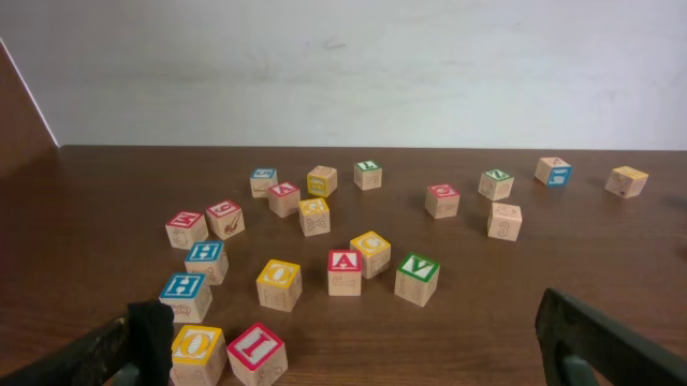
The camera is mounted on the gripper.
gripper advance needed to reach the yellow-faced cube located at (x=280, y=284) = 15.9 cm
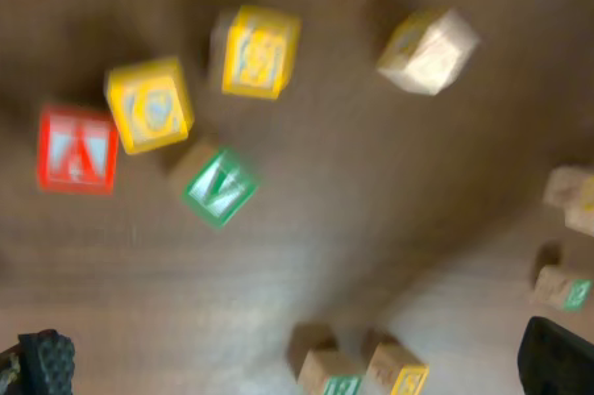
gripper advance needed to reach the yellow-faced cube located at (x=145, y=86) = 11.6 cm
